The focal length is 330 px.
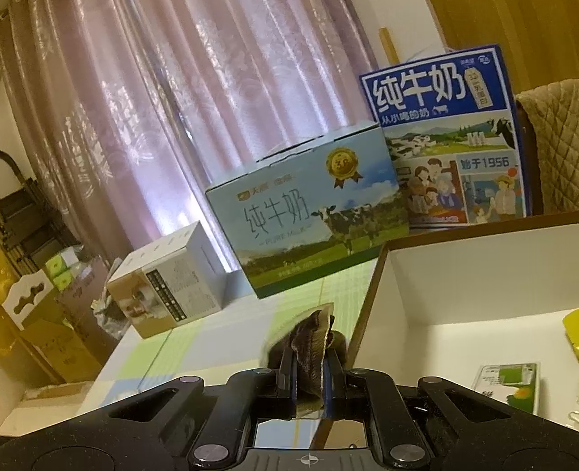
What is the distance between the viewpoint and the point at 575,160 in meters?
0.449

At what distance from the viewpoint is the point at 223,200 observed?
0.496m

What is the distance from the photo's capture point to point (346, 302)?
18.05 inches

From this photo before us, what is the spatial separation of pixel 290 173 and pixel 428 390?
0.428 meters

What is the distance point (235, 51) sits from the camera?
128.9 centimetres

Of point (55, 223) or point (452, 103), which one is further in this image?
point (55, 223)

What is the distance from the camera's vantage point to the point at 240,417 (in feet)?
0.215

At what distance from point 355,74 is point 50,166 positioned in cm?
170.3

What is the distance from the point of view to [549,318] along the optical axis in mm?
271

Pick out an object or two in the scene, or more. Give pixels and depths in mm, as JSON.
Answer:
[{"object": "small green-and-white carton", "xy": [508, 386], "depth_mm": 192}, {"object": "brown cloth pouch", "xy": [309, 342], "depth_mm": 105}, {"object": "open white-lined box", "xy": [510, 271], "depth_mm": 278}]

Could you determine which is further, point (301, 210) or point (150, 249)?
point (150, 249)

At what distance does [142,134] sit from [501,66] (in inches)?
59.08

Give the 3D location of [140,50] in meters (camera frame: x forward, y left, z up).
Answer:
(1.288, 0.697, 0.881)

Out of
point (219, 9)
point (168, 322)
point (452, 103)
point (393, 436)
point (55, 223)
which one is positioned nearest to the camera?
point (393, 436)

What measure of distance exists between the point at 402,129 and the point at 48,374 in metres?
1.590

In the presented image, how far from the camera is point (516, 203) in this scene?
425mm

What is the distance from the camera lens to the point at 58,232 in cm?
167.4

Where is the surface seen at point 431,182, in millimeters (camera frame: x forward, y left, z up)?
(505, -226, 90)
